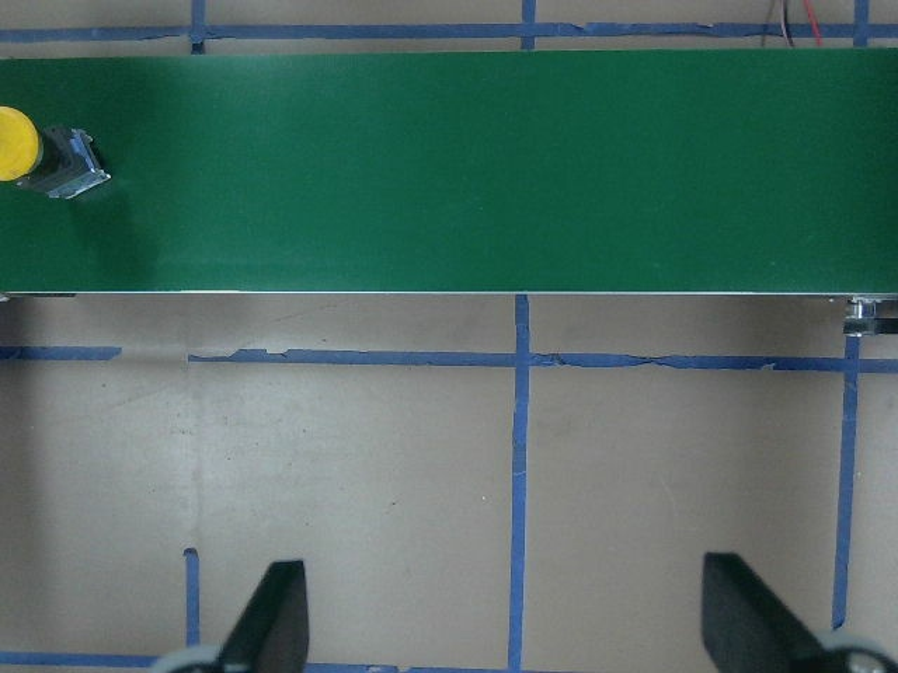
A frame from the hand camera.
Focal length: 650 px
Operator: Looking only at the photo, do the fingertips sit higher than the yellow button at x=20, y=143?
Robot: No.
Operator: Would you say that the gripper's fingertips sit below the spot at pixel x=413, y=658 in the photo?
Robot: No.
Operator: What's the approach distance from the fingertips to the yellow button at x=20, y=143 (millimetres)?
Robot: 202 millimetres.
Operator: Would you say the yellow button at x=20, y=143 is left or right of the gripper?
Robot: Left.
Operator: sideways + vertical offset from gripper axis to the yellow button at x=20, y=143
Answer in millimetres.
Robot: Left 245 millimetres, up 145 millimetres.
